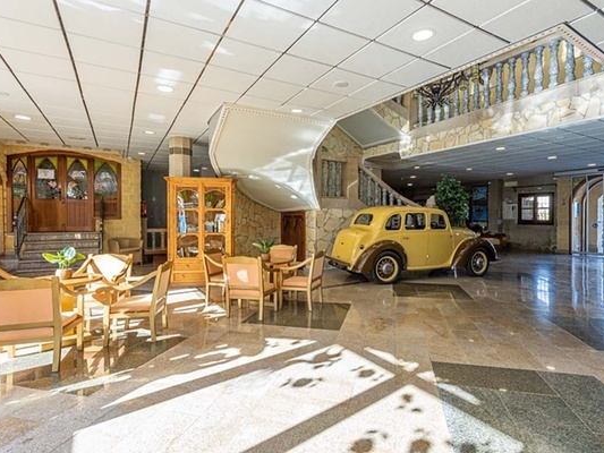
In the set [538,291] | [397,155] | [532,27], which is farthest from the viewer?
[397,155]

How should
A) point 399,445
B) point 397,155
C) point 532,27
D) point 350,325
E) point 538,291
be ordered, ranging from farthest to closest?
point 397,155 → point 538,291 → point 350,325 → point 532,27 → point 399,445

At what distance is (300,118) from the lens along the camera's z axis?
5887 mm

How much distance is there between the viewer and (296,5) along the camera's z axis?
8.97 ft

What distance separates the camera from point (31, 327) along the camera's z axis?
279 centimetres

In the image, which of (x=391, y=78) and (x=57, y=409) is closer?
(x=57, y=409)

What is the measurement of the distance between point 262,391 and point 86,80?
4229mm

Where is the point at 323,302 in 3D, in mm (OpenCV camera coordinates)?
(327, 1157, 5243)

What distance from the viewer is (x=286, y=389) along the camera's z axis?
2599 mm

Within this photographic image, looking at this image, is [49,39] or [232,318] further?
[232,318]

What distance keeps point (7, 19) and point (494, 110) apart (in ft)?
24.3

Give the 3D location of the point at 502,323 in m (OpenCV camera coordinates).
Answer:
(2.45, 1.18, 4.20)

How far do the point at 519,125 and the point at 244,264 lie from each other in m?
5.70

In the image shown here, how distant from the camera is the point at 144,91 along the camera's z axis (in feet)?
15.4

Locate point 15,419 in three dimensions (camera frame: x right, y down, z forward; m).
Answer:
(-1.80, 1.22, 2.20)

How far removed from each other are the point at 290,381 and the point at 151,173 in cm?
1228

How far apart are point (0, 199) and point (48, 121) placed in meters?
3.53

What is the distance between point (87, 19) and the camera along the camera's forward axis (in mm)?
2975

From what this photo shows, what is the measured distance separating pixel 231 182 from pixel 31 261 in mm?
5024

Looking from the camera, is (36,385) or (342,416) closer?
(342,416)

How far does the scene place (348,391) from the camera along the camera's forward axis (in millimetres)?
2559

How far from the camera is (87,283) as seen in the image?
3752mm

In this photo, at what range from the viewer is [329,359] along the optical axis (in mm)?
3148
